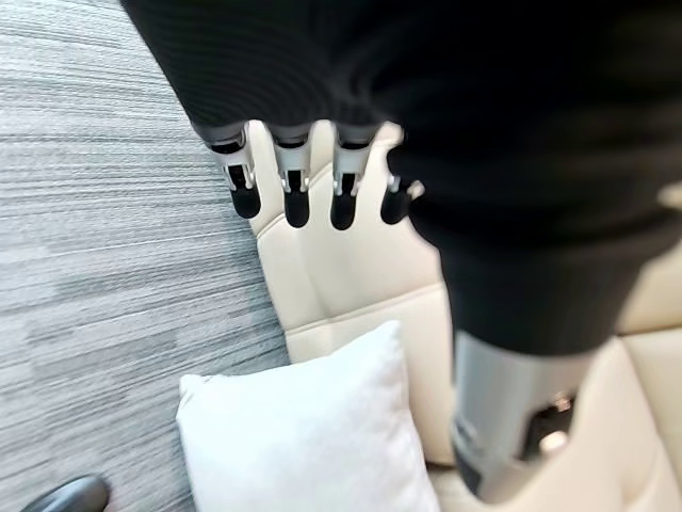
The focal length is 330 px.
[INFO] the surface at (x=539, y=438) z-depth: 3 inches.
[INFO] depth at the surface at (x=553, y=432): 3 inches.
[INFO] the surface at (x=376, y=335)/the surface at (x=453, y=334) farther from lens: The surface at (x=376, y=335).
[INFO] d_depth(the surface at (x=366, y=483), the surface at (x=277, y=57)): 11 inches.
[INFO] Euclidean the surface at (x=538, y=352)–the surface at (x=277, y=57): 3 inches.
